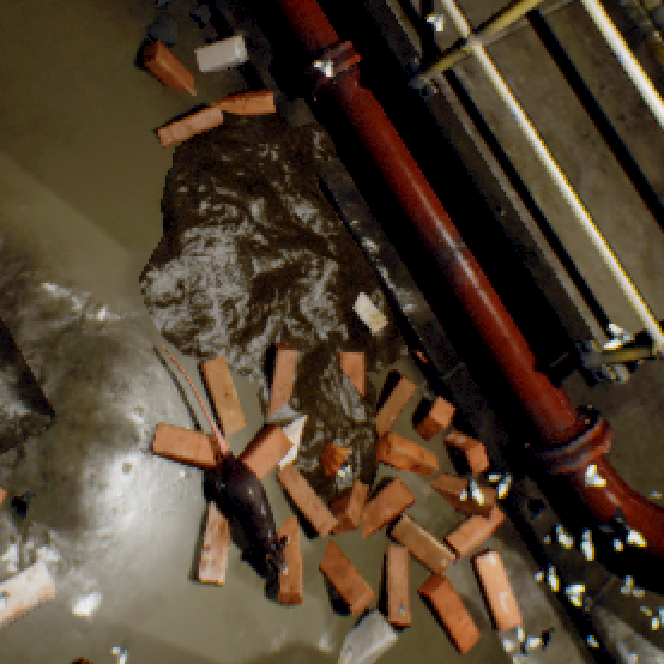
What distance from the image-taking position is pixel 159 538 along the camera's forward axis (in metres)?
3.15

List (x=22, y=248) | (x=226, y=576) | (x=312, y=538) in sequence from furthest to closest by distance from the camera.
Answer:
(x=312, y=538), (x=226, y=576), (x=22, y=248)

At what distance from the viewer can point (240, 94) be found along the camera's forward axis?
3644 mm

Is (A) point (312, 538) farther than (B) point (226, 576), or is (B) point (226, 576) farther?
(A) point (312, 538)

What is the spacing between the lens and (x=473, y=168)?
3.14m

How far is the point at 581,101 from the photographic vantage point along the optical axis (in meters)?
3.47

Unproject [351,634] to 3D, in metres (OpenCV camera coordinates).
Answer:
(0.05, 1.22, 3.52)

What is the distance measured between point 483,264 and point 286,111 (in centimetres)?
119

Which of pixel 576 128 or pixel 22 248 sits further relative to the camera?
pixel 576 128

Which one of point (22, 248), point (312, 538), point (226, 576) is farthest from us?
point (312, 538)

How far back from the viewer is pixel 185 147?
3.47 meters

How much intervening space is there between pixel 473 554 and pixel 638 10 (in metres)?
2.73

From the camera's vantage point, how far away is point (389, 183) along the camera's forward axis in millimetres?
3519

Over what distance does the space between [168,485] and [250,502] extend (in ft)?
1.16

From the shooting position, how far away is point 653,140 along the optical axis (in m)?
3.68

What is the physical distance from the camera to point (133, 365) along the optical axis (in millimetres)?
3197

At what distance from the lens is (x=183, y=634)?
3153 mm

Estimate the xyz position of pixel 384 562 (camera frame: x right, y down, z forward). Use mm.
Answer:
(201, 973, 3678)

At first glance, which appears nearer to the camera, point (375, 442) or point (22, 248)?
point (22, 248)

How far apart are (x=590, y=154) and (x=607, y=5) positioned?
2.95 feet

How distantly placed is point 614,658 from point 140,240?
2.96 meters

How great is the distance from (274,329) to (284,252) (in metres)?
0.35

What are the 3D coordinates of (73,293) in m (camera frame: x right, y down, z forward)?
(-1.08, -0.17, 3.10)
